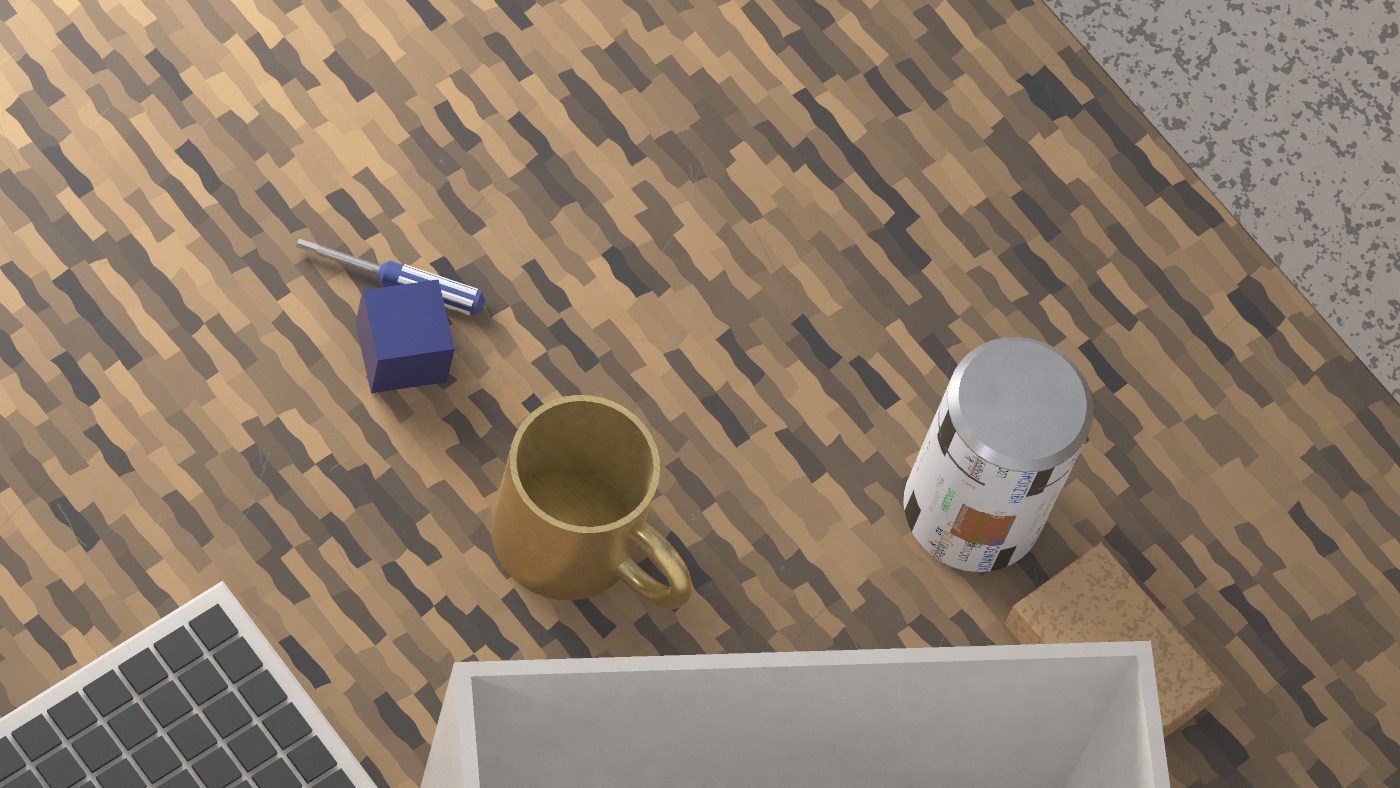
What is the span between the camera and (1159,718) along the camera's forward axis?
240.4 cm

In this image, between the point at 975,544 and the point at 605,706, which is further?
the point at 975,544

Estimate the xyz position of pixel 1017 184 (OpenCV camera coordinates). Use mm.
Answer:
(152, -100, 2699)

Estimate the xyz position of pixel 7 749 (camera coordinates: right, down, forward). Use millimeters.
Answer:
(-305, 156, 2487)

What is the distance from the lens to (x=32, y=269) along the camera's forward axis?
2.606 meters

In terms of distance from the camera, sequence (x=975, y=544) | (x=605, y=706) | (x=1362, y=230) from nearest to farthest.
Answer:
1. (x=605, y=706)
2. (x=975, y=544)
3. (x=1362, y=230)

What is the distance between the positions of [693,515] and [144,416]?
25.5 centimetres

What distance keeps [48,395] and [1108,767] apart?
0.514 metres

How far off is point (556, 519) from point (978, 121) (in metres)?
0.301

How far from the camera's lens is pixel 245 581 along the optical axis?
2555mm

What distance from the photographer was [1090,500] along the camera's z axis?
263.3 cm

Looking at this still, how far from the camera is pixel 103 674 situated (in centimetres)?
251.2

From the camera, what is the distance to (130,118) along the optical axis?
8.682ft

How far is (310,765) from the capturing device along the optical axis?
2.504 m

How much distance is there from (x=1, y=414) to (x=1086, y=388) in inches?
19.41

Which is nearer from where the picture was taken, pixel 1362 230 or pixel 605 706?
pixel 605 706

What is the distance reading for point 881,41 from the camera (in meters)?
2.721

